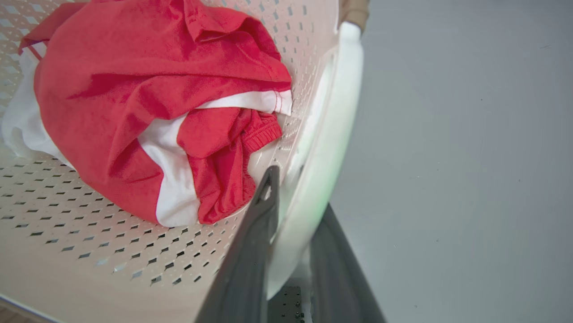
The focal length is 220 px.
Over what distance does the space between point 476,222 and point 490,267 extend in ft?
0.263

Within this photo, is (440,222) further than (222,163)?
Yes

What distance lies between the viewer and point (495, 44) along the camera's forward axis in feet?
1.257

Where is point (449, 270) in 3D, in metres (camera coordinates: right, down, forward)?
(0.261, 0.176, 0.337)

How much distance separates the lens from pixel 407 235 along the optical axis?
0.340m

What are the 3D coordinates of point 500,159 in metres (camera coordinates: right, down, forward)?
(0.343, 0.001, 0.335)

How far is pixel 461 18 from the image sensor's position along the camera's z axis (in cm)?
38.7

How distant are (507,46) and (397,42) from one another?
8.58 inches

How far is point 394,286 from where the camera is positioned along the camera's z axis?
0.337 m

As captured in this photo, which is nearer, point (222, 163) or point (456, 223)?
point (222, 163)

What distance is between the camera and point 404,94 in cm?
33.9

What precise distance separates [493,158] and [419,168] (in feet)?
0.397

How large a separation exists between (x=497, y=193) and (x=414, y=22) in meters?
0.325

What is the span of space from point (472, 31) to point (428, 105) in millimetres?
204

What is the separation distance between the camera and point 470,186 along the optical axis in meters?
0.337

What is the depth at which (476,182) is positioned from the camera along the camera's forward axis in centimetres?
33.7

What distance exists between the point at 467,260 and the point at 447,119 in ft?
0.741

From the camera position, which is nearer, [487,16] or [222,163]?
[222,163]

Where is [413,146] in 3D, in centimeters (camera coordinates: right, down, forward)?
(20.2, -2.0, 34.0)

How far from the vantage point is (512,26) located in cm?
38.3

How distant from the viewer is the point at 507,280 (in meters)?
0.338
